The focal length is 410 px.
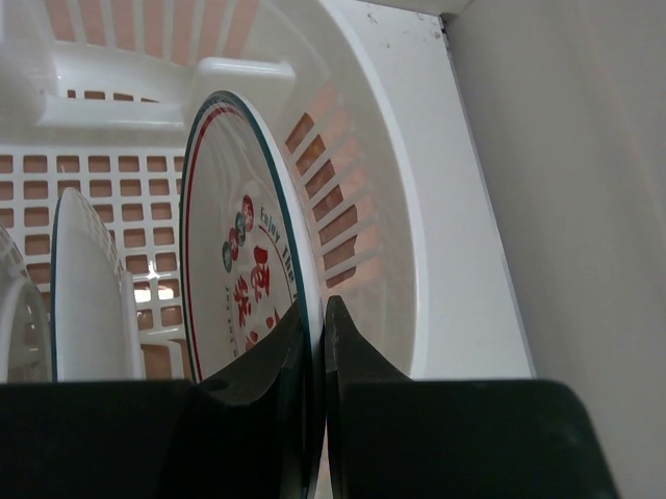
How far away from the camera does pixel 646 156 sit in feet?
1.255

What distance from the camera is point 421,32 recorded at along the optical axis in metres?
0.536

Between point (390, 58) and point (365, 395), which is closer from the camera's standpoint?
point (365, 395)

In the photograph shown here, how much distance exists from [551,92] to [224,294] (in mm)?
444

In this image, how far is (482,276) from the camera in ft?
1.535

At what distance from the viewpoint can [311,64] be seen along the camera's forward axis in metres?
0.292

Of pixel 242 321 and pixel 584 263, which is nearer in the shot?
pixel 242 321

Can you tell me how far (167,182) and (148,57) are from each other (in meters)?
0.106

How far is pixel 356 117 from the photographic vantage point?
277 mm

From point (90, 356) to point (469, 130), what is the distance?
1.685 ft

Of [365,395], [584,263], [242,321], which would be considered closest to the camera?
[365,395]

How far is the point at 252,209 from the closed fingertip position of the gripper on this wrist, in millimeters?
59

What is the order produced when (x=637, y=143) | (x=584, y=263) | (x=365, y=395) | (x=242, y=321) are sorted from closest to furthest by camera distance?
(x=365, y=395)
(x=242, y=321)
(x=637, y=143)
(x=584, y=263)

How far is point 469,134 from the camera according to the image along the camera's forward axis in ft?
1.742

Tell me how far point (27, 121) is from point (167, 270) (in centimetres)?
14.5

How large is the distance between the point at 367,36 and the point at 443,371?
0.398 metres

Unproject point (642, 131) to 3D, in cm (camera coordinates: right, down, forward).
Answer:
(29.0, -11.4, 38.4)

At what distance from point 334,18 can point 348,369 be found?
24.8 cm

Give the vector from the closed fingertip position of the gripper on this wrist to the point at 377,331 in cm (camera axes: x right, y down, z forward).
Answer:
(3.1, 3.0, 10.7)

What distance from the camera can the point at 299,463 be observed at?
7.8cm

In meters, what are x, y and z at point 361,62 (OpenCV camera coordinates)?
(0.017, -0.120, 0.259)

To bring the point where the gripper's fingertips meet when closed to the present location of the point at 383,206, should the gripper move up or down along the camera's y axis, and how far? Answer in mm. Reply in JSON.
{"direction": "up", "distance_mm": 49}

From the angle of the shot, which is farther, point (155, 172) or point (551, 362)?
point (551, 362)

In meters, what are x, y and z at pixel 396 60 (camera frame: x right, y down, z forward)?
(0.076, -0.237, 0.505)

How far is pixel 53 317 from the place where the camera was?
126 mm

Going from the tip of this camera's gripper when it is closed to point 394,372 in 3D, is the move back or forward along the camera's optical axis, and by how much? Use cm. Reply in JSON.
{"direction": "back", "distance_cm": 6.9}

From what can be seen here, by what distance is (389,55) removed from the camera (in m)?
0.502
